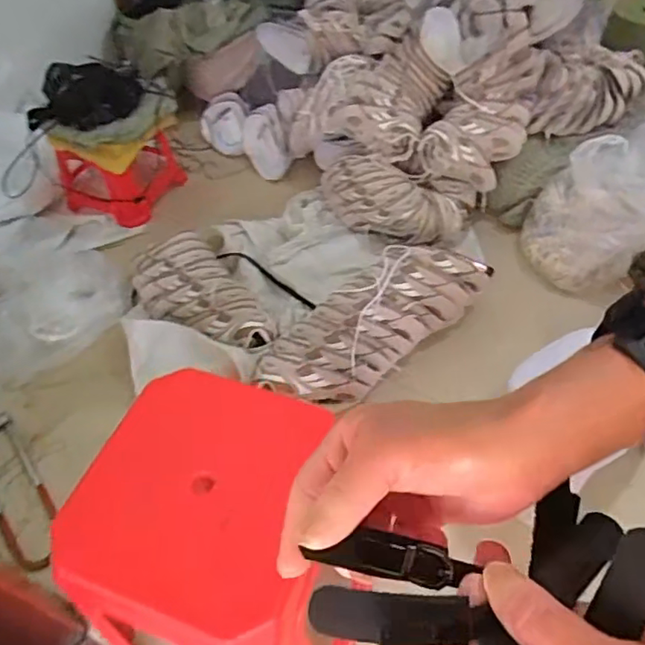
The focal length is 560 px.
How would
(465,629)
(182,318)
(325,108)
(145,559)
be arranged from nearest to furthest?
(465,629) < (145,559) < (182,318) < (325,108)

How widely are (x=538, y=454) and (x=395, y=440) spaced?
0.058m

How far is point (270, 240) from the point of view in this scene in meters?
1.625

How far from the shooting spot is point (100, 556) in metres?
0.625

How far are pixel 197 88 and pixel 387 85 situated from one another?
0.830m

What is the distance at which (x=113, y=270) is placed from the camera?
159.0 cm

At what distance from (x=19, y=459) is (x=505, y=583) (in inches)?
49.88

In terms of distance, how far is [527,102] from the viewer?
1562 millimetres

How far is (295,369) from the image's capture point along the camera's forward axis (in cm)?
121.3

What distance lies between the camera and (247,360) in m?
1.257

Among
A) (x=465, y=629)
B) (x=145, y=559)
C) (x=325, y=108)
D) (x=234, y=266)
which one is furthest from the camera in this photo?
(x=325, y=108)

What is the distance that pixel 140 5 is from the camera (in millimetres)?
2229

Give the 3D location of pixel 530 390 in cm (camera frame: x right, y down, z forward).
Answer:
(8.8, 2.9, 23.9)

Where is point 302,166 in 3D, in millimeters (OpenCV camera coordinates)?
(-68, -521, 1882)

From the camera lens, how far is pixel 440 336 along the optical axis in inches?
54.13

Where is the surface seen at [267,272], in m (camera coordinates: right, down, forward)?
(-0.147, -0.133, 1.511)

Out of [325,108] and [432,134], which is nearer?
[432,134]

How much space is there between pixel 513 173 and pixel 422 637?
156.4 centimetres

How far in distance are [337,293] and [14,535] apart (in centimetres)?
84.1

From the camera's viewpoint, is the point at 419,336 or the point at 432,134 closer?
the point at 419,336

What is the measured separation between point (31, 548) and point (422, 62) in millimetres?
1530

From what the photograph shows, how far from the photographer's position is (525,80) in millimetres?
1538

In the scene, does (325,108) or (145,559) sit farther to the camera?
(325,108)
